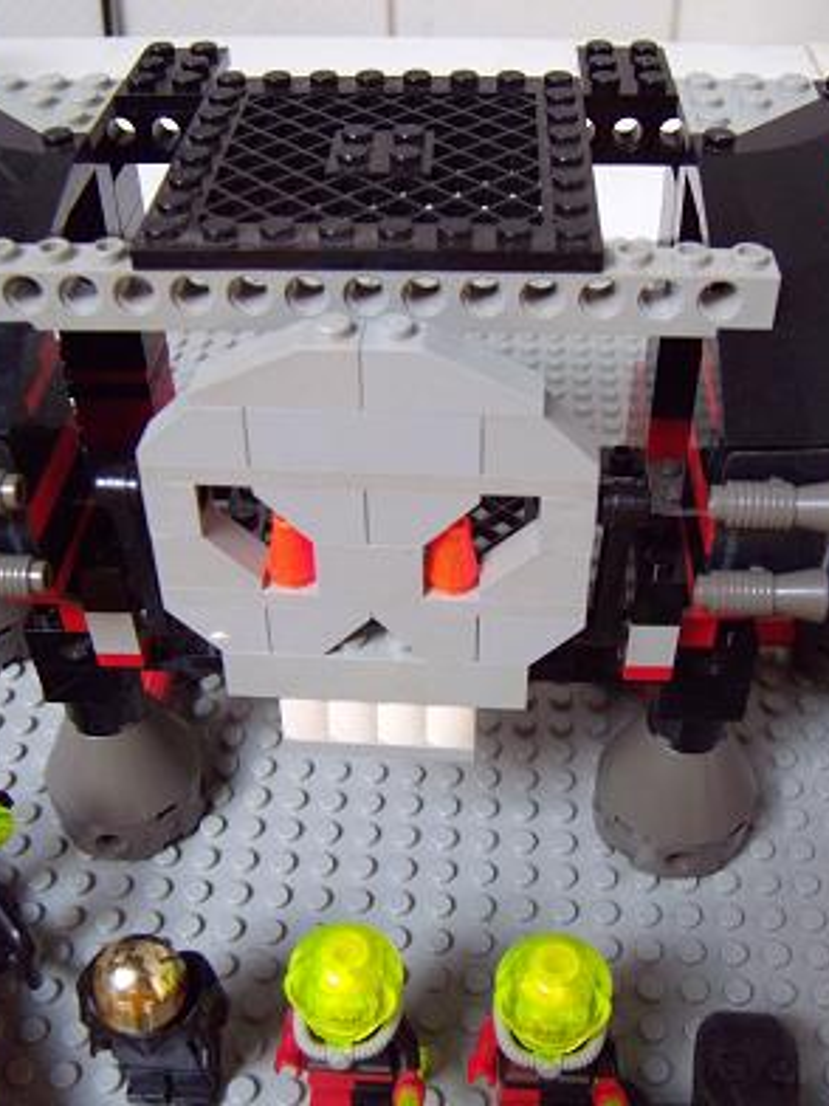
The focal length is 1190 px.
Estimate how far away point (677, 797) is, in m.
0.23
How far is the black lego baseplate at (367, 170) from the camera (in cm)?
18.4
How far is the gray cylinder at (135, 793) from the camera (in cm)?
24.5
